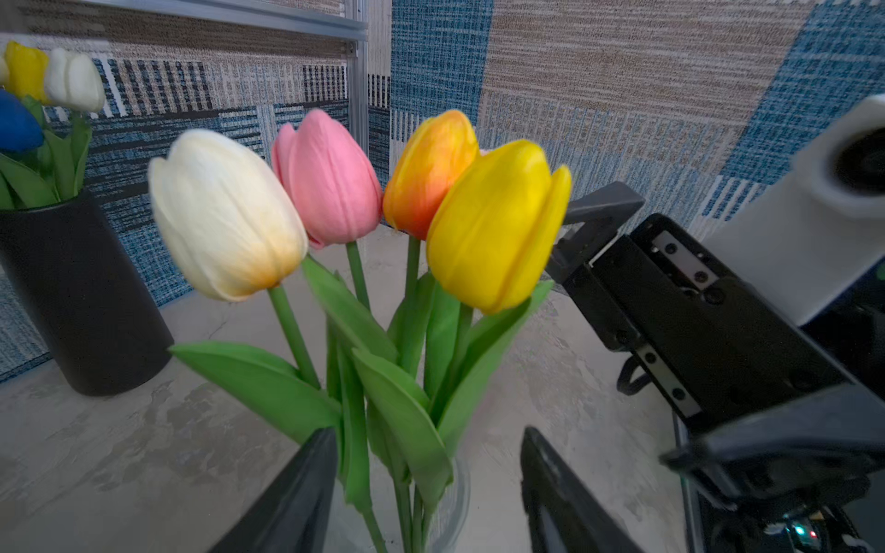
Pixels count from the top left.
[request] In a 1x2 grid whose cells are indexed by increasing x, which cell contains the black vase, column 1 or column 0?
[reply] column 0
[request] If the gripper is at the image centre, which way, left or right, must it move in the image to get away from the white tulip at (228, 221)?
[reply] right
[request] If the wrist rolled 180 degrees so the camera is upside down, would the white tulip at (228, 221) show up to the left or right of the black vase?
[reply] left
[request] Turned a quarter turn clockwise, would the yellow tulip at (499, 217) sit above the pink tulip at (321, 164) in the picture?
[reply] no
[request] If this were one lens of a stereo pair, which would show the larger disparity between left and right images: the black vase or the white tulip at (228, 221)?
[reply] the white tulip
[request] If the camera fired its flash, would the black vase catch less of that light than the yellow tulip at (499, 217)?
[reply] yes
